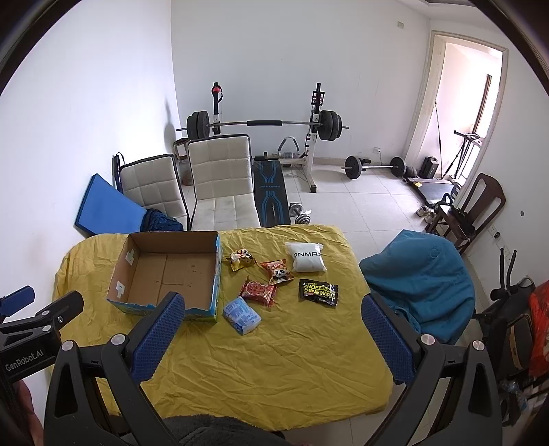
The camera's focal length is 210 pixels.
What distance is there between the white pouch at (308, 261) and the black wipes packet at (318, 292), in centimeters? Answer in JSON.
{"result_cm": 10.6}
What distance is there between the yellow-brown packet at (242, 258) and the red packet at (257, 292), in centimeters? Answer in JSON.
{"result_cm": 12.8}
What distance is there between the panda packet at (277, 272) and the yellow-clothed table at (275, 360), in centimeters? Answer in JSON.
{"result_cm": 26.4}
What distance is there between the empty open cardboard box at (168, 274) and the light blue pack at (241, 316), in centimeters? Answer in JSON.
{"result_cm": 28.7}
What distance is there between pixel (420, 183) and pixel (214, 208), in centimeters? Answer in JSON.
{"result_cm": 272.3}
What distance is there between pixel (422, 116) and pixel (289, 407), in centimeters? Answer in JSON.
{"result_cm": 314.1}
